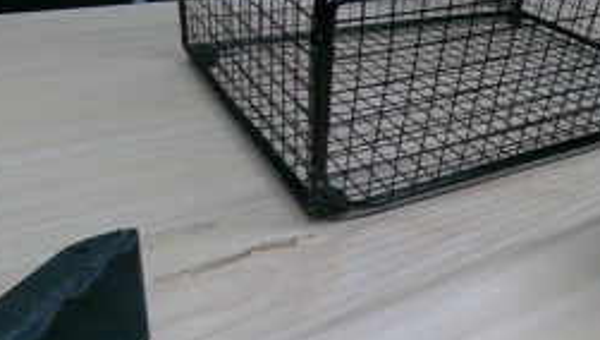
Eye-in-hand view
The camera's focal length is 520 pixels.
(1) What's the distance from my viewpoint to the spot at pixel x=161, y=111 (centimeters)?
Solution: 32.3 centimeters.
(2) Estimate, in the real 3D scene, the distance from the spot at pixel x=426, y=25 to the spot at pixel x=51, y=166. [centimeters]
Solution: 34.1 centimeters.
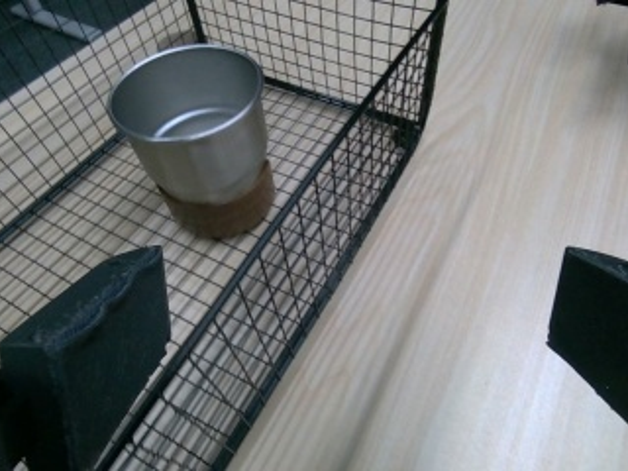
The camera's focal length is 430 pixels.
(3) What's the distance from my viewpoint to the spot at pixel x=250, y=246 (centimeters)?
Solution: 27.0 centimeters.
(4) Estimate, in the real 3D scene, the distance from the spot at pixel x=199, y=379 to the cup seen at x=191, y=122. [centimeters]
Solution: 15.5 centimeters.
